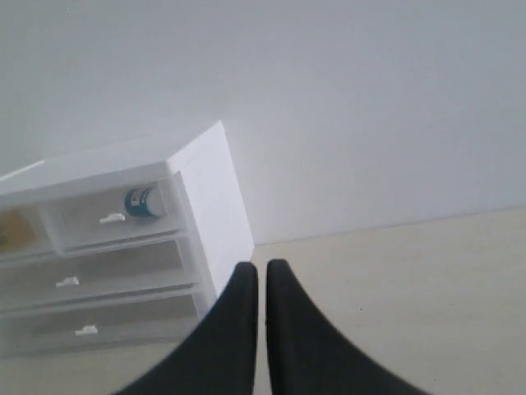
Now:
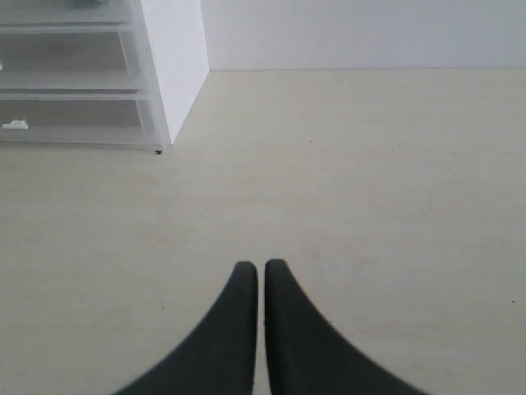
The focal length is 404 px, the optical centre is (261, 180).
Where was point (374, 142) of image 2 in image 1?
[425, 302]
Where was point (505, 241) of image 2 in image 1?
out of view
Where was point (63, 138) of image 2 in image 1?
[128, 337]
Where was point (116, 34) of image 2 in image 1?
[173, 241]
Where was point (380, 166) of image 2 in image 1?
[438, 328]
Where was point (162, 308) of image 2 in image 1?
out of view
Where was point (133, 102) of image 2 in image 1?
[190, 296]
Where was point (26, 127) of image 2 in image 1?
[96, 332]
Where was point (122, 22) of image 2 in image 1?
[178, 230]
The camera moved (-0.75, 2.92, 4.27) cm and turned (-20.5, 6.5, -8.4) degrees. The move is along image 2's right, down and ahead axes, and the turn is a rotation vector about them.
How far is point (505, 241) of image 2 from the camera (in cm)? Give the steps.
Same point in image 1: out of view, so can't triangulate
Depth ≈ 34.6 cm
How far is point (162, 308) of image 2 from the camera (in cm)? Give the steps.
Same point in image 1: out of view, so can't triangulate
Depth ≈ 31.0 cm
